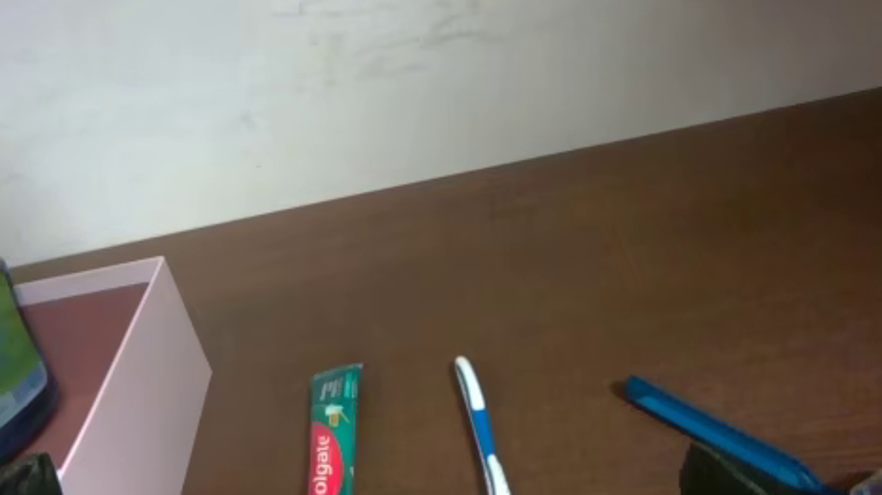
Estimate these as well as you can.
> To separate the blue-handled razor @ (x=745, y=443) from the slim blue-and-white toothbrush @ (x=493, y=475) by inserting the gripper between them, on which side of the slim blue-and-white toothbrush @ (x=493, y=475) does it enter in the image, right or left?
right
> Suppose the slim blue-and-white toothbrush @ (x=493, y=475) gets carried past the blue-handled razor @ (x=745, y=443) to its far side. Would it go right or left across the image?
right
